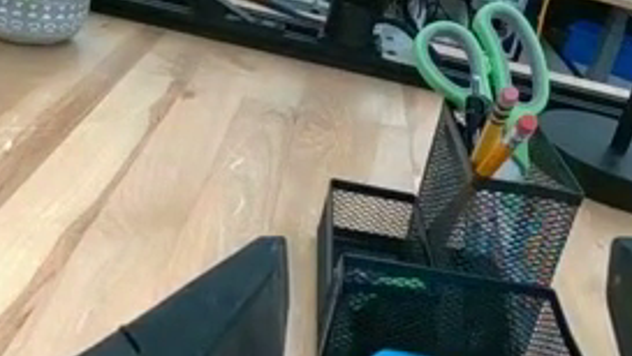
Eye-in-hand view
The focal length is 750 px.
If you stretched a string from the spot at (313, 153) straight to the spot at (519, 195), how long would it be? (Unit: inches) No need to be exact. 9 inches
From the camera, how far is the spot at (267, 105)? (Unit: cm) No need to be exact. 62 centimeters
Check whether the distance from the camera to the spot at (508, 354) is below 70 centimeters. Yep
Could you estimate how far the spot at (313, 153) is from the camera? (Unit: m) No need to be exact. 0.56 meters
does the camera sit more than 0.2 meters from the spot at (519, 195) Yep
